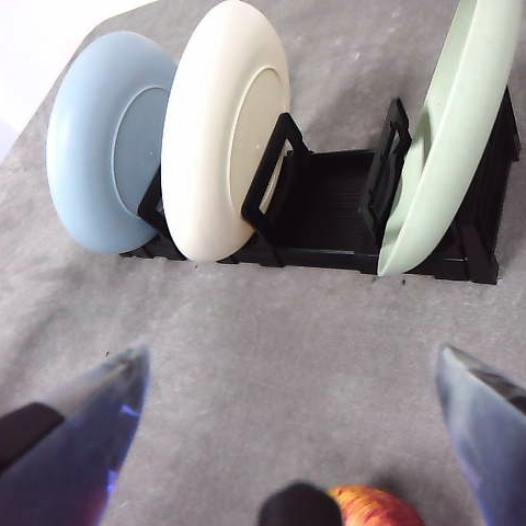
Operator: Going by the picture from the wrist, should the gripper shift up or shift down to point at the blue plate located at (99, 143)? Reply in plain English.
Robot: Move the hand up.
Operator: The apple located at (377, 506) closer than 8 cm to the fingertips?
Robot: nope
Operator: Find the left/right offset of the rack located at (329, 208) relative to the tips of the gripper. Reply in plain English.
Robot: From here, 3.3 cm right.
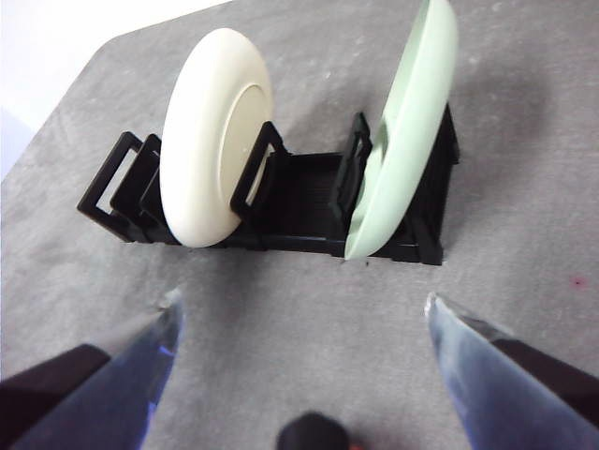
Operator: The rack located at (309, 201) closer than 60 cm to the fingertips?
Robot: yep
